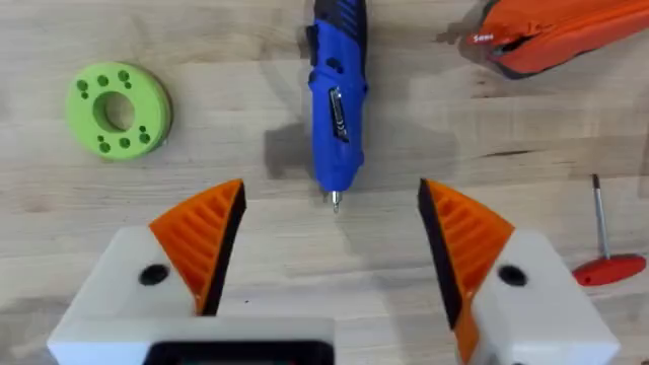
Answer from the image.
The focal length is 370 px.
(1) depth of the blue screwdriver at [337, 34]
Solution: 317 mm.
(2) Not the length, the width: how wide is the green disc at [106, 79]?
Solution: 90 mm.
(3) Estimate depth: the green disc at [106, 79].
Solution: 338 mm.
